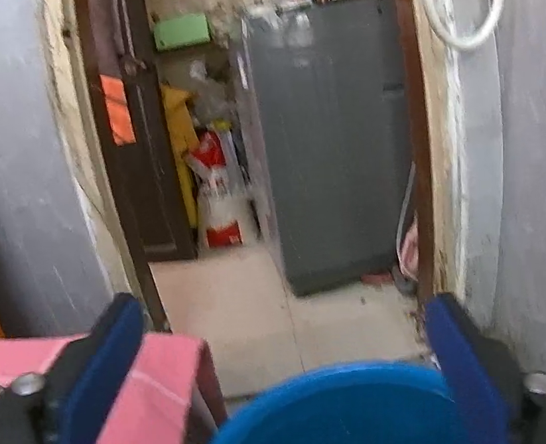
What is the true 3D distance from the spot at (167, 376) to the spot at (346, 42)? Answer: 953 mm.
So which is further, the spot at (192, 261) or the spot at (346, 42)? Answer: The spot at (192, 261).
how much behind the spot at (167, 376) is the spot at (369, 439) Answer: 89 mm.
checking depth order, the spot at (483, 391) or the spot at (346, 2) nearer the camera? Answer: The spot at (483, 391).
